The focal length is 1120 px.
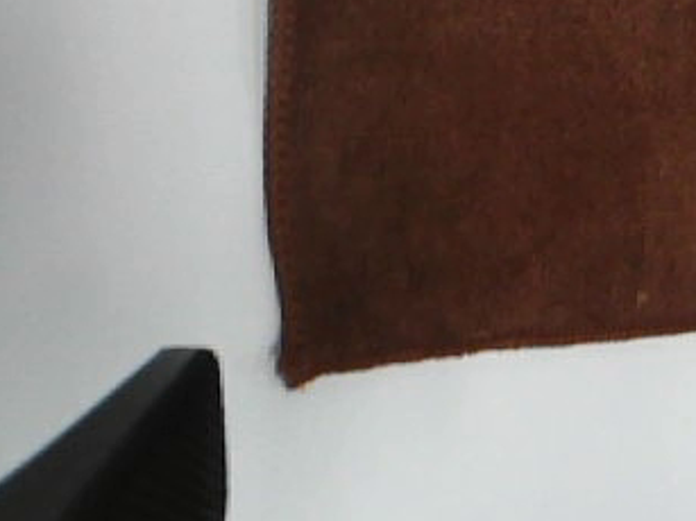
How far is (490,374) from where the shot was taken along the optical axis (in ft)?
0.80

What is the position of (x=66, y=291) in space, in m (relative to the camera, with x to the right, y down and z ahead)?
(-0.047, 0.005, 0.202)

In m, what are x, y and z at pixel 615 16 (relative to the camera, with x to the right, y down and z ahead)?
(0.062, -0.056, 0.251)

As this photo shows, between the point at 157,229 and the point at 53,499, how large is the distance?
0.12m

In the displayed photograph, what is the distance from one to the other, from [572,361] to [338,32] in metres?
0.09

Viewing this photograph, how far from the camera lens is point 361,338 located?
0.23 m

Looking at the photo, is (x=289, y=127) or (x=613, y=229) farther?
(x=613, y=229)

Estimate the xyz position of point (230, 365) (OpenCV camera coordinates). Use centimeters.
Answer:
(-2.1, 1.9, 21.6)

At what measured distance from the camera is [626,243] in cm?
25.8

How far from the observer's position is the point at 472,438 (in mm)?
243

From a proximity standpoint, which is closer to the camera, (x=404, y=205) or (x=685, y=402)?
(x=404, y=205)

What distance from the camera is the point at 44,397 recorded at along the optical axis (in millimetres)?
202

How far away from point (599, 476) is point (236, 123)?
4.70 inches

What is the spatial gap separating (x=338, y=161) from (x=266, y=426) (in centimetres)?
5.2

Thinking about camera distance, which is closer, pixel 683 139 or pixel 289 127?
pixel 289 127

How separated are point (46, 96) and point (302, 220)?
0.171 feet

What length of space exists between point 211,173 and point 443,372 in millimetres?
66

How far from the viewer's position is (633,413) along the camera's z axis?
26.4cm

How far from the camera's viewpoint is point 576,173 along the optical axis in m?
0.25

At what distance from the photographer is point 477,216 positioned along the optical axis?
0.781 ft

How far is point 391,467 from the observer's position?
9.23 inches
